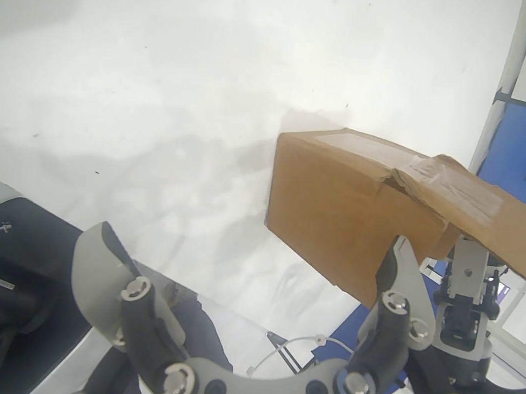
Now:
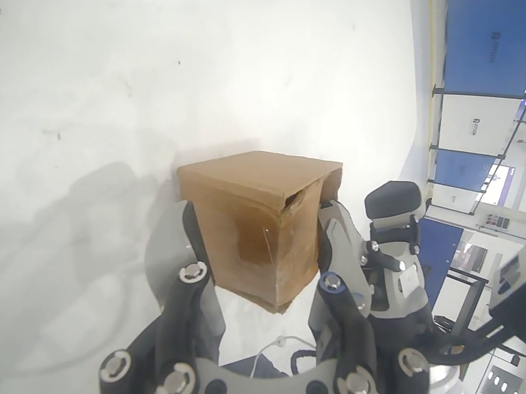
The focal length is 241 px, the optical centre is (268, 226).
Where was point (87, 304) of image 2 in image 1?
[206, 152]
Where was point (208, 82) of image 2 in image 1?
[376, 33]
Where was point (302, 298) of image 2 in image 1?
[316, 295]
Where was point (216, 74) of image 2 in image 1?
[383, 31]
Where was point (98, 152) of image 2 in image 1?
[297, 24]
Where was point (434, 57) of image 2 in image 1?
[474, 157]
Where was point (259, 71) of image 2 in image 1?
[403, 53]
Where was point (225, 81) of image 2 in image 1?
[384, 41]
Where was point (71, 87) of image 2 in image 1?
out of view
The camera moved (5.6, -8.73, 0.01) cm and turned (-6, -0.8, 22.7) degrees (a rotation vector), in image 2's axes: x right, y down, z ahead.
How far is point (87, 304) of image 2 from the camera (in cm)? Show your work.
Same point in image 1: (206, 152)
Lens distortion: too large to triangulate
Estimated depth ≈ 13.7 cm
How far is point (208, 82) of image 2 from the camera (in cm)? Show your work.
Same point in image 1: (376, 33)
Lens distortion: too large to triangulate
Estimated depth ≈ 15.1 cm
